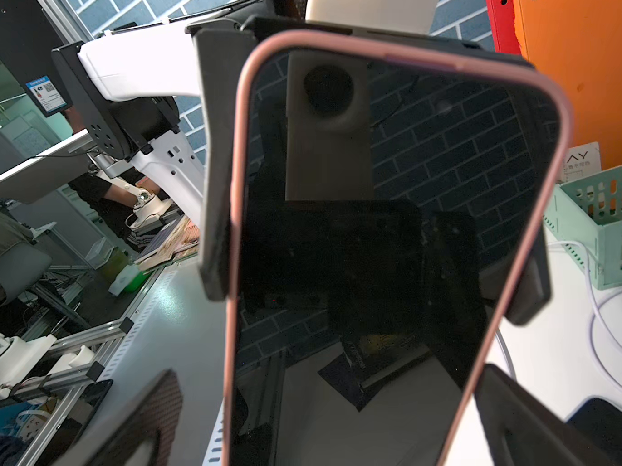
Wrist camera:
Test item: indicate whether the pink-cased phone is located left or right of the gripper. right
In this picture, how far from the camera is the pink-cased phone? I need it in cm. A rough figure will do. 6
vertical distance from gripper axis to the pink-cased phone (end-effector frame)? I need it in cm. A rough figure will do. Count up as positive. 8
